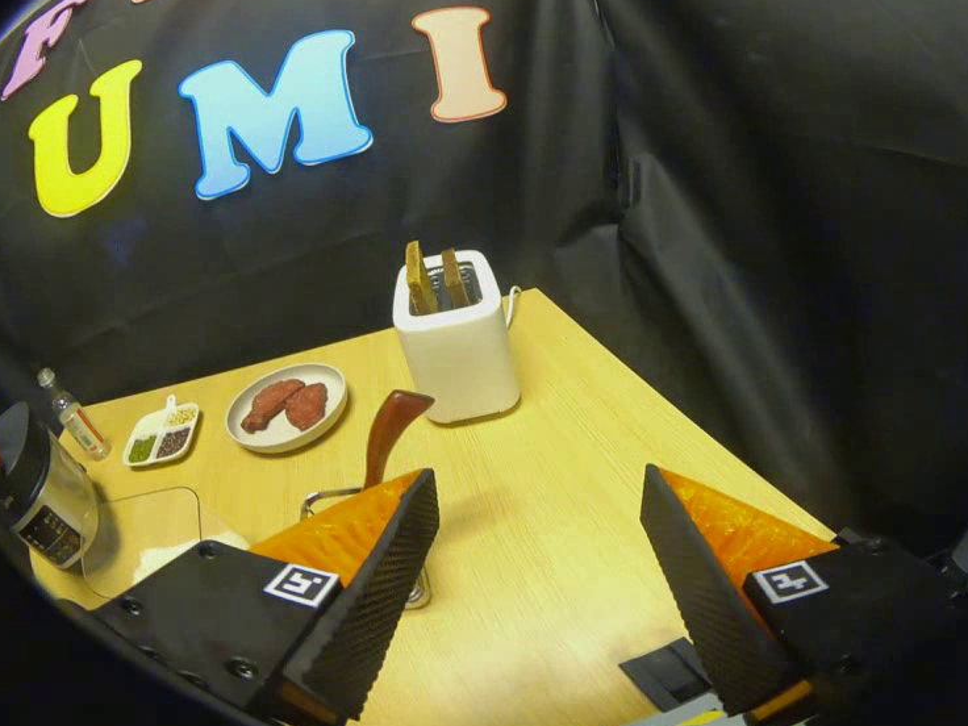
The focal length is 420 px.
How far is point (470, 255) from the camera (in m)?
0.566
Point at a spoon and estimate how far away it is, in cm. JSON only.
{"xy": [387, 432], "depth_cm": 27.6}
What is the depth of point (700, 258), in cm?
80.7
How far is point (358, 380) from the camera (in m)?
0.585
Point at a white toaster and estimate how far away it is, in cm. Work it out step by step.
Position in the image: (454, 339)
Endpoints: (402, 348), (507, 325)
Apparent size = sqrt((507 - 402)^2 + (348 - 325)^2) = 107 px
True size ≈ 11.6 cm
Depth = focal length * true size / apparent size = 420 * 11.6 / 107 = 45.5 cm
